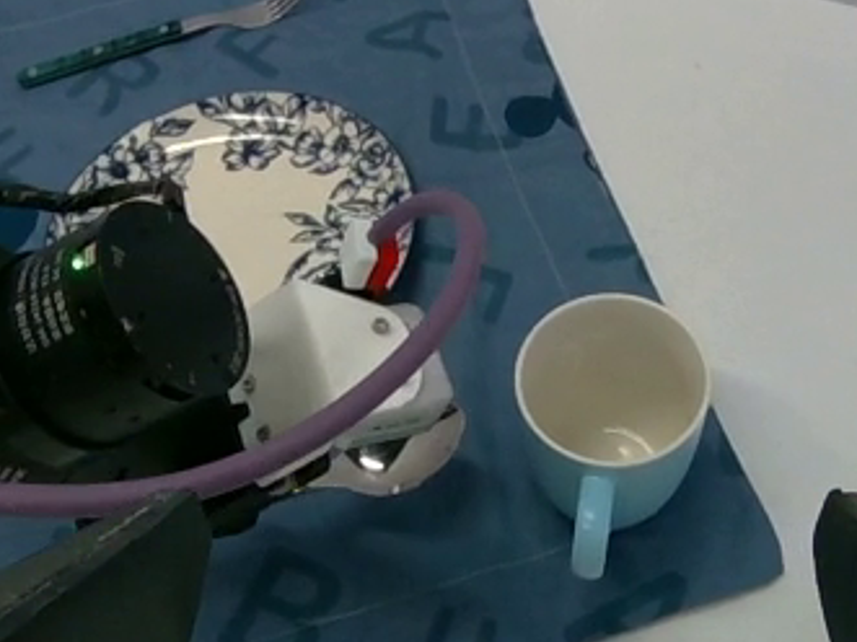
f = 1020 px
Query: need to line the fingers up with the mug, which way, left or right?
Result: Right
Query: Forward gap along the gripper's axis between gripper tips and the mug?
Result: 0.229 m
